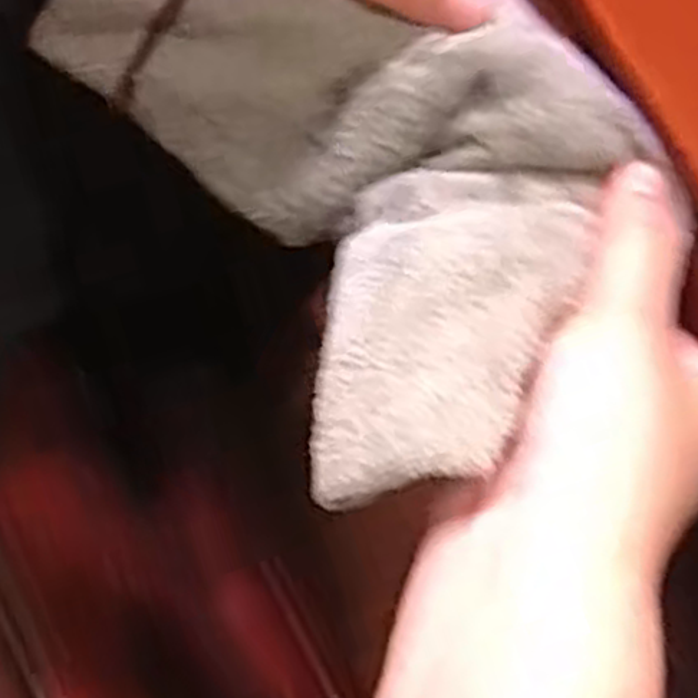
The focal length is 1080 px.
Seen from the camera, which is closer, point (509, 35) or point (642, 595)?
point (642, 595)

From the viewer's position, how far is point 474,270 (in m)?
0.26

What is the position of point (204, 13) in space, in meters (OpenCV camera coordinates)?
(-0.036, -0.085, 0.271)

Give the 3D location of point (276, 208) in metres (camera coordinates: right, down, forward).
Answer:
(-0.020, -0.039, 0.299)

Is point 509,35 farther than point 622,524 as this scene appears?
Yes

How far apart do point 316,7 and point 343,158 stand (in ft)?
0.13

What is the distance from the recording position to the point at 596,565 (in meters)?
0.23

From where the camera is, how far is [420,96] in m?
0.28

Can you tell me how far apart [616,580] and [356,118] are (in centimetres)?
13.5

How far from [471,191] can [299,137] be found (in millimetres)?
51

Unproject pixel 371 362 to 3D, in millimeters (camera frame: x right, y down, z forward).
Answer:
(5, 3, 255)

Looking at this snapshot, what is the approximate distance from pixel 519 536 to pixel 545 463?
0.058 feet

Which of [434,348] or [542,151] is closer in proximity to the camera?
[434,348]

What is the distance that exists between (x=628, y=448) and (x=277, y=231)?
0.12 meters

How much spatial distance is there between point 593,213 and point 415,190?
4.7 centimetres

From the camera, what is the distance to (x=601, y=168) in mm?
283

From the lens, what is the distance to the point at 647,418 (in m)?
0.24

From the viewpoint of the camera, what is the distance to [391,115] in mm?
279

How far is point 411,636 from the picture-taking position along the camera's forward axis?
23.7cm

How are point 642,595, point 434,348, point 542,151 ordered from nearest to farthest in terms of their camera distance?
point 642,595, point 434,348, point 542,151

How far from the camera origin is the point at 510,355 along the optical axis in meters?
0.25

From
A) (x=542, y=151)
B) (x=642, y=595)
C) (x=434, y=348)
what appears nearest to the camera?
(x=642, y=595)

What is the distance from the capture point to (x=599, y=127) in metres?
0.28
